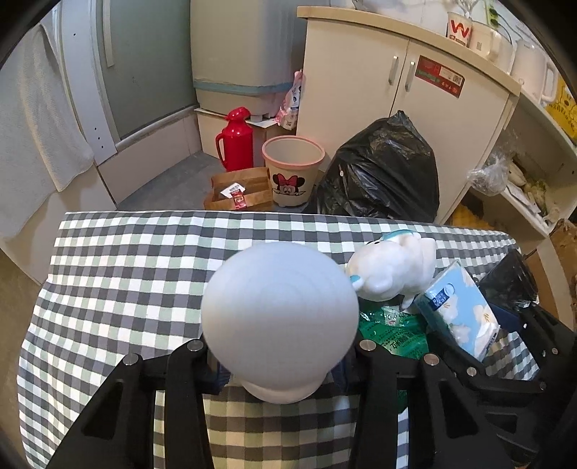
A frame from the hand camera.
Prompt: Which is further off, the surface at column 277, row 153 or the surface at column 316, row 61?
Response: That would be the surface at column 277, row 153.

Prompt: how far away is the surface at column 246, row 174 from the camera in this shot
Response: 64.8 cm, roughly.

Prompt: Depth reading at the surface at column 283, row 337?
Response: The camera is 6.0 cm from the surface at column 283, row 337.

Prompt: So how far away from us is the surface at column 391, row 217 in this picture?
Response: Somewhere near 60.5 cm.

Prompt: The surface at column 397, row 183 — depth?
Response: It's about 57.2 cm away.

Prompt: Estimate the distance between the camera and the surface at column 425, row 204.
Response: That's 55.4 cm.

